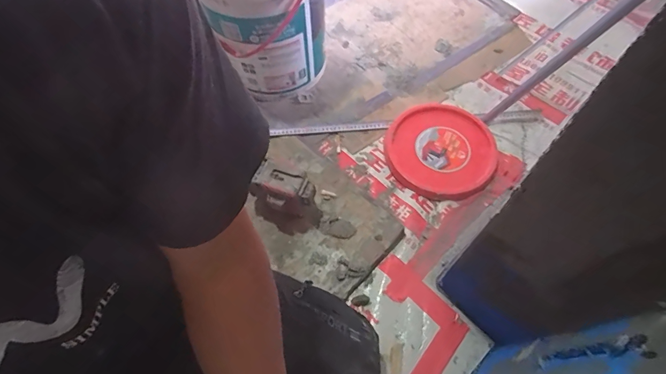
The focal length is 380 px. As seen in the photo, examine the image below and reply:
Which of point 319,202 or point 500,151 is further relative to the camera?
point 500,151

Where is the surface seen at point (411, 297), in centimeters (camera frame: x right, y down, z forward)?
(16.0, 22.6, 77.6)

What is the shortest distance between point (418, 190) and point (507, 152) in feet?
0.901

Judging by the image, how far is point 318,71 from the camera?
1.049 metres

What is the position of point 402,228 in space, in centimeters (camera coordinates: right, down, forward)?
(15.2, 9.1, 83.0)

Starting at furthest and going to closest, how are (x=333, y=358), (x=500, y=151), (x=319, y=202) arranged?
1. (x=500, y=151)
2. (x=319, y=202)
3. (x=333, y=358)

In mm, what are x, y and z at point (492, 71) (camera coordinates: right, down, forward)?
(468, -339, 1110)

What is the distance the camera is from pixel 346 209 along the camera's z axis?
86.2 centimetres

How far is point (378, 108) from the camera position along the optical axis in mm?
1024

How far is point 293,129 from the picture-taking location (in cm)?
98.5

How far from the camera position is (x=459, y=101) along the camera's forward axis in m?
1.083

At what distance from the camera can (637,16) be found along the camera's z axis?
1199 millimetres

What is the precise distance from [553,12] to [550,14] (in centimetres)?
1.1

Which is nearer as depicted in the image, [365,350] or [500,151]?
[365,350]

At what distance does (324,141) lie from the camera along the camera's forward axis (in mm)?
972

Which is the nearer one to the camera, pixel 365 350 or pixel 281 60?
pixel 365 350

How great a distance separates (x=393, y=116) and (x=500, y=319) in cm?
55.8

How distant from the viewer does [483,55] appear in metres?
1.135

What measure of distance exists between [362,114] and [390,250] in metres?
0.399

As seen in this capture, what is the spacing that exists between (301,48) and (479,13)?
70.2 cm

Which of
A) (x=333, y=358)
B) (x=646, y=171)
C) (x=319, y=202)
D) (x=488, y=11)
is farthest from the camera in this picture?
(x=488, y=11)

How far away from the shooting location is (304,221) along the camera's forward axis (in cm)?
86.1

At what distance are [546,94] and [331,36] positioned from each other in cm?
65.0
